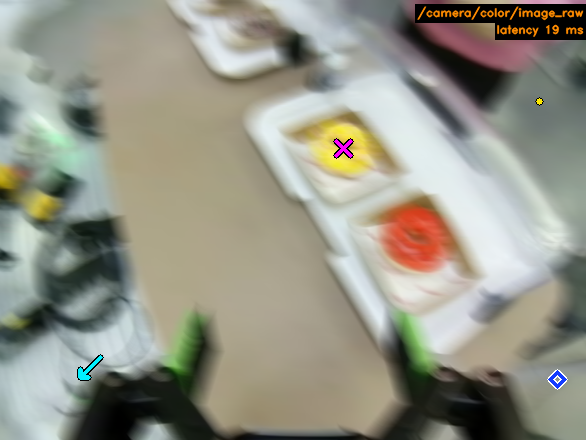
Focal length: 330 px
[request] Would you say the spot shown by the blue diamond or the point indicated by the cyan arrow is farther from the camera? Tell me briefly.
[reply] My answer is the spot shown by the blue diamond.
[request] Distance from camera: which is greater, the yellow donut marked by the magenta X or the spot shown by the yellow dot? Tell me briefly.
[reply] The spot shown by the yellow dot is farther.
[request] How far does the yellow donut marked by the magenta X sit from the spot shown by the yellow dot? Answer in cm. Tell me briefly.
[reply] ~245.8 cm
